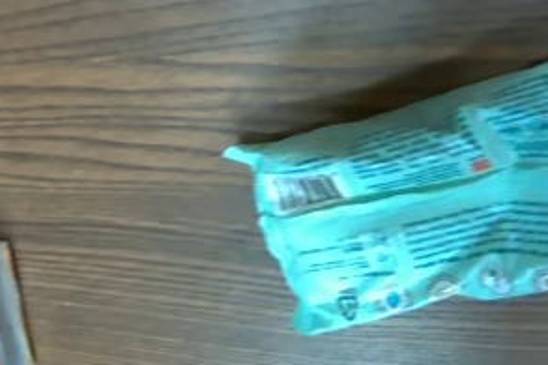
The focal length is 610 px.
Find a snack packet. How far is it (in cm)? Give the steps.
Position in the image: (432, 203)
Edge pixels: (430, 99), (487, 297)
Size in the image = √((487 - 430)² + (297 - 99)²) = 206 px
Real size ≈ 6.8 cm
Distance from the camera = focal length × real size / size in the image = 610 × 6.8 / 206 = 20.1 cm
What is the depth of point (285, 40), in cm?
21.7
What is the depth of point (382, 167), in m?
0.198
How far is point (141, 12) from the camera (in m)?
0.230
